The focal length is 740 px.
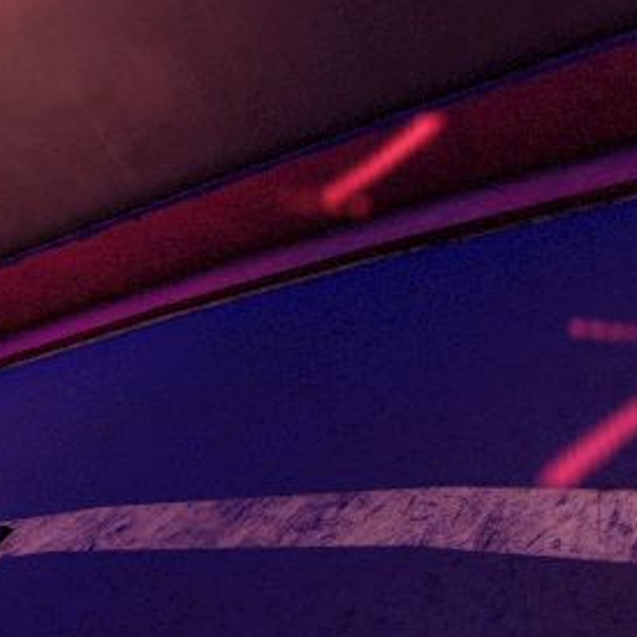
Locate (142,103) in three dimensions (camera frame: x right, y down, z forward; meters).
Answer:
(-2.76, -3.61, 13.05)

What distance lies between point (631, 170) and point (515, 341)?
344cm

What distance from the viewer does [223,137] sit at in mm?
12686

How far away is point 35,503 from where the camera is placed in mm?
7154

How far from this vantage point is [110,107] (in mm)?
13331

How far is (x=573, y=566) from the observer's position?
3235 mm

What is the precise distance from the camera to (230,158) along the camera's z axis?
505 inches

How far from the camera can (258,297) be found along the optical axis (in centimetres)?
1043

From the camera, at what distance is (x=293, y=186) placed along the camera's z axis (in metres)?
11.8

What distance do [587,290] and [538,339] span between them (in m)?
0.75

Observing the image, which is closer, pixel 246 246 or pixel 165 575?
pixel 165 575

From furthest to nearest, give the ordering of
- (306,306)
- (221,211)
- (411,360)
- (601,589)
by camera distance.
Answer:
(221,211) → (306,306) → (411,360) → (601,589)

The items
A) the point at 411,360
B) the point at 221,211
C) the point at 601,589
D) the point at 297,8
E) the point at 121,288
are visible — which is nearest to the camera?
the point at 601,589

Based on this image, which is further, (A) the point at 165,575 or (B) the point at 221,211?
(B) the point at 221,211

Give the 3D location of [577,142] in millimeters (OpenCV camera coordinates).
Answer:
(3393, -2311, 9100)

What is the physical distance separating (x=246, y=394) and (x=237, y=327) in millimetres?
2380

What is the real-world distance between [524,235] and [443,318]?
5.89 feet

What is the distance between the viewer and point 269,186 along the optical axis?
12022 millimetres

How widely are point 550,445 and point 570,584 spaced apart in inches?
42.9

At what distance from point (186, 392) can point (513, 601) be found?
5293 mm

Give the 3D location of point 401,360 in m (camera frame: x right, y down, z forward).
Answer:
(0.74, 0.34, 6.24)

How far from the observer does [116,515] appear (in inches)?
241

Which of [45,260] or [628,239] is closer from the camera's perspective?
[628,239]
